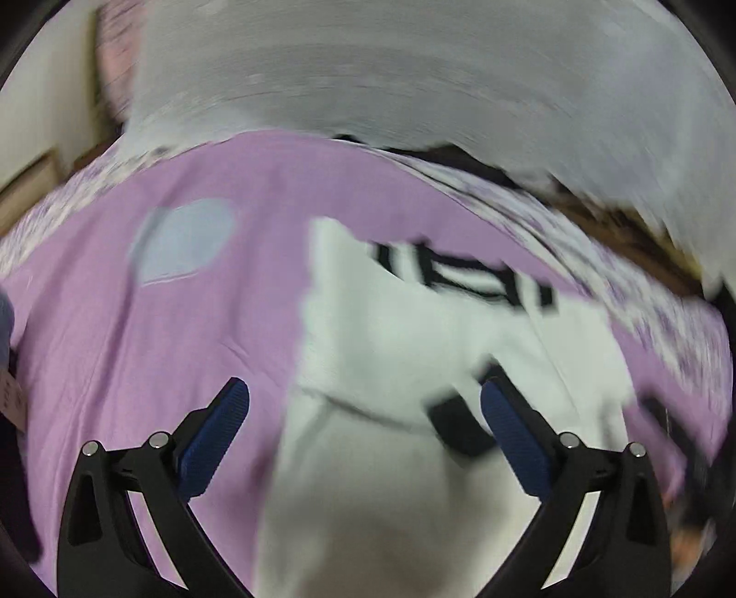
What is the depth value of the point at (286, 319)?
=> 8.8in
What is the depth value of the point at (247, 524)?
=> 4.6in
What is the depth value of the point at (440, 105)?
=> 18.2in
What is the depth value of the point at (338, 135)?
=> 22.3in
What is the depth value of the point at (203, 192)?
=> 14.2in
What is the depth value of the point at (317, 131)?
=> 22.3in
